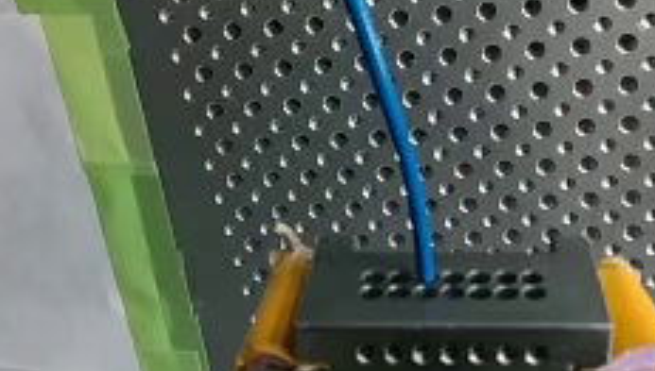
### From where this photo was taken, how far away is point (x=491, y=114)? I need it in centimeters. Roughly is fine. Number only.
40

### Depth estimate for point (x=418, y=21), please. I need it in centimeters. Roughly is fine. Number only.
38

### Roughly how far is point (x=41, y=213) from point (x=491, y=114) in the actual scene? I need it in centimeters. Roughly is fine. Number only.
26

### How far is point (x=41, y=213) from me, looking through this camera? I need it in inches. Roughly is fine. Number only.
20

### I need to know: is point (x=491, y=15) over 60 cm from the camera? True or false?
False.

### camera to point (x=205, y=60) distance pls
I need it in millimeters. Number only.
419

